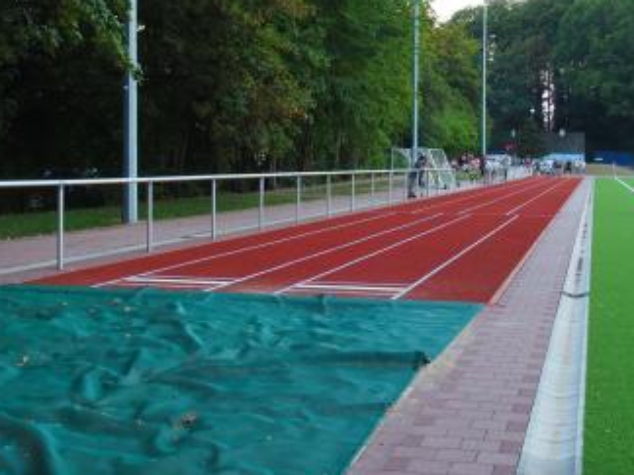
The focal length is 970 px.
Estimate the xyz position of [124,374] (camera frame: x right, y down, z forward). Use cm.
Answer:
(-119, 85, 629)

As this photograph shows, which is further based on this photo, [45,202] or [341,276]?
[45,202]

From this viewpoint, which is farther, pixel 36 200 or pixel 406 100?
pixel 406 100

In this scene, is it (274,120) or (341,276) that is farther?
(274,120)

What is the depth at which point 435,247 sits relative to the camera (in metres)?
14.9

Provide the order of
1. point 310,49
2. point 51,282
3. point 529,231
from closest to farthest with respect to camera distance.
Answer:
point 51,282 < point 529,231 < point 310,49

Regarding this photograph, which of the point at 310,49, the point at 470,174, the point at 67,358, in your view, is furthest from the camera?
the point at 470,174

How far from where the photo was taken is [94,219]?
18745 mm

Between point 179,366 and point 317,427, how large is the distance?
5.41ft

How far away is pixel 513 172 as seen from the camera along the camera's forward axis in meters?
65.3

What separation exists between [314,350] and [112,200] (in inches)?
779

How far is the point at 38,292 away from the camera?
33.1 ft

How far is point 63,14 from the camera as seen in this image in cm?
1477

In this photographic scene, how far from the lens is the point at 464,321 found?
823cm

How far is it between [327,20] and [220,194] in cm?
607

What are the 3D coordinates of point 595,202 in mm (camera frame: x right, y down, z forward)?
(9279, -1156, 31506)

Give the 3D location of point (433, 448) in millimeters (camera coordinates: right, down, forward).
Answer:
(576, 1038, 4795)

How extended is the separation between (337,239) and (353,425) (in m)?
11.1

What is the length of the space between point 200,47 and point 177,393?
17.5 m

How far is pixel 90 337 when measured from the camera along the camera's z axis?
24.7 feet

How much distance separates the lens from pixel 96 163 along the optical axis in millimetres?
29522

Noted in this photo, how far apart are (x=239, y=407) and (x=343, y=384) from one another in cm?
78

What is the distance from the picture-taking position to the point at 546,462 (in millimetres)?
4594
